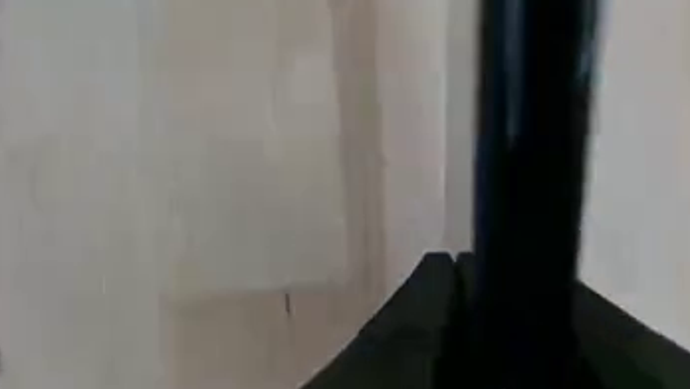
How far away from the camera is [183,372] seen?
0.141 meters

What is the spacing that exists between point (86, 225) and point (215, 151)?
3.0 cm

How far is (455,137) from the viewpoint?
5.72 inches

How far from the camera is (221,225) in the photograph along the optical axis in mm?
142

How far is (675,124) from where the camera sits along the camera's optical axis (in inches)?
5.89

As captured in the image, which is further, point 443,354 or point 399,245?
point 399,245

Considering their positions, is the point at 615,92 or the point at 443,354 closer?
the point at 443,354

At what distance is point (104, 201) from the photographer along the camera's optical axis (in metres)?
0.140

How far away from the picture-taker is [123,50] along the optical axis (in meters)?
0.140

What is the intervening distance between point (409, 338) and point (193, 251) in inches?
3.11

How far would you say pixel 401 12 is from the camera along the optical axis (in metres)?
0.144

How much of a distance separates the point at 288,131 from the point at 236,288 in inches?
1.40

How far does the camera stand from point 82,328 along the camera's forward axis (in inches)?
5.50

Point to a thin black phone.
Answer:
(530,116)

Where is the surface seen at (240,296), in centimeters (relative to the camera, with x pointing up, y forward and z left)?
(-2.2, 14.2, 2.2)

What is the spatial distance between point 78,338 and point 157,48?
2.45 inches

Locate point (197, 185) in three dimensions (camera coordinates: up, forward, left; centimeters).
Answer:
(0.2, 14.1, 3.1)

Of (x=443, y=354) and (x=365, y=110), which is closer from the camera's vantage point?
(x=443, y=354)
